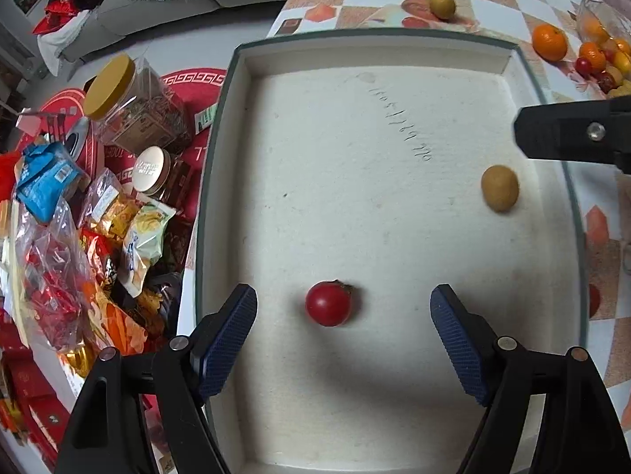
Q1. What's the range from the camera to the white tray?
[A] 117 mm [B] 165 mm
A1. [B] 165 mm

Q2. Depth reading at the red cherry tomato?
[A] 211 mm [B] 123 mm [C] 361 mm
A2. [B] 123 mm

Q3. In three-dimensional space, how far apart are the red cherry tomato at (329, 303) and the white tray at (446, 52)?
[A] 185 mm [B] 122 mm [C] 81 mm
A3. [A] 185 mm

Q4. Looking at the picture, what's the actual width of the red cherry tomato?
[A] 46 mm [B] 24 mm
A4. [B] 24 mm

